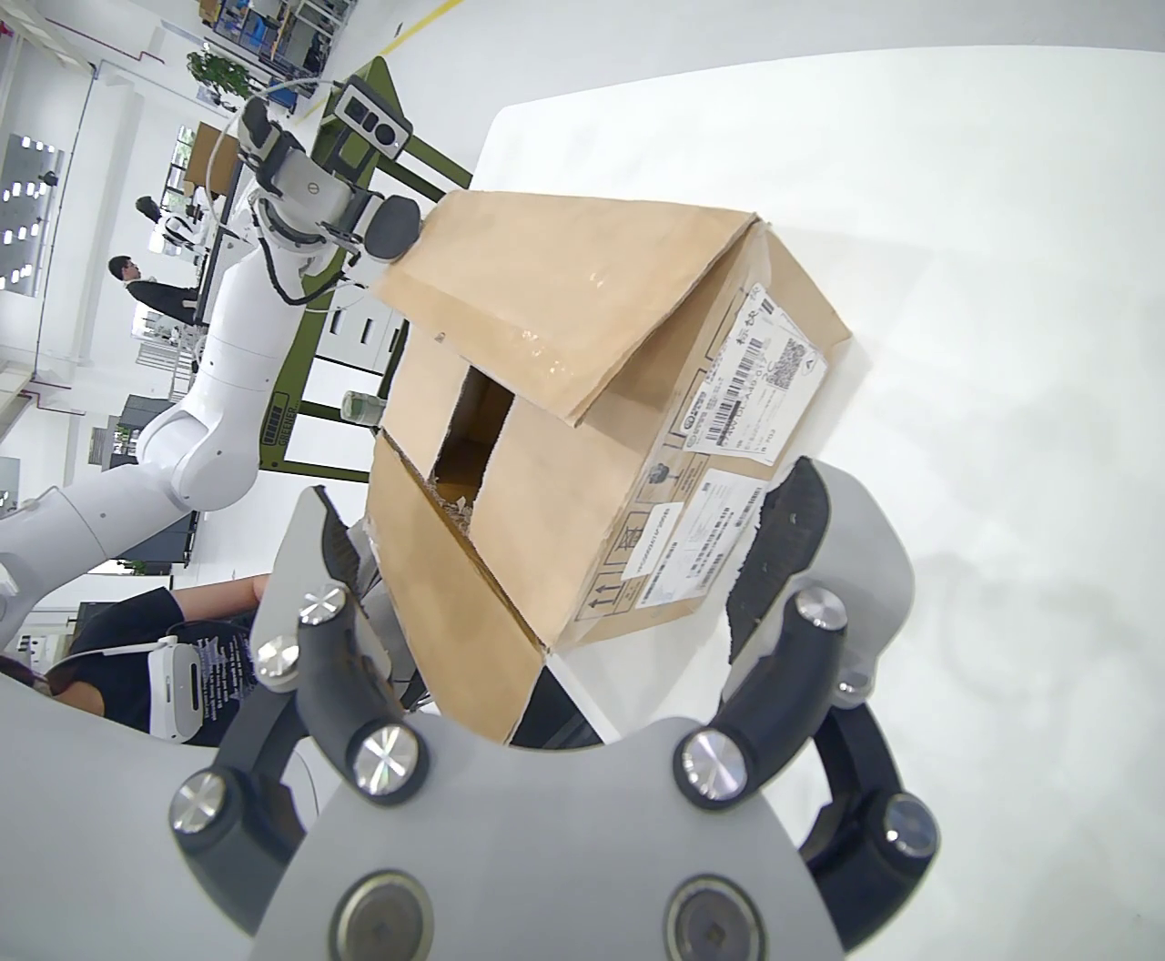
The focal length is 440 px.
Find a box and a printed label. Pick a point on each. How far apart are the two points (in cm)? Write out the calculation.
Box: at (531, 445), depth ≈ 25.8 cm
Printed label: at (766, 375), depth ≈ 23.5 cm
Offset across the image ≈ 13.7 cm
Depth offset = 25.8 − 23.5 = 2.3 cm
Straight-line distance = √(offset across the image² + depth offset²) = √(13.7² + 2.3²) = 13.9 cm
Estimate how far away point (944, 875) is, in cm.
21.1
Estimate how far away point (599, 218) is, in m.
0.239
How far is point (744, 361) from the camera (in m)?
0.216
